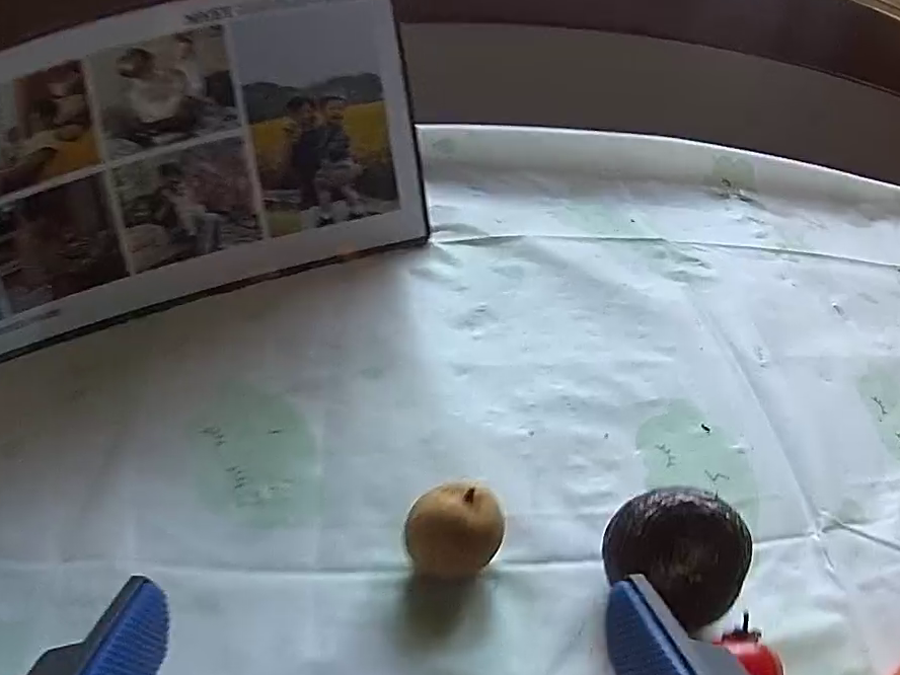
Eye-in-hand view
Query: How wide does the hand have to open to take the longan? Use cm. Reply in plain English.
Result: Around 2.8 cm, I'd say.
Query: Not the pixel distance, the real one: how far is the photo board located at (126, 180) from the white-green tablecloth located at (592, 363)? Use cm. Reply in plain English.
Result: Estimated: 21.5 cm.
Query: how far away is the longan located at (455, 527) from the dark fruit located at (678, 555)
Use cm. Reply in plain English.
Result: Just about 6.0 cm.
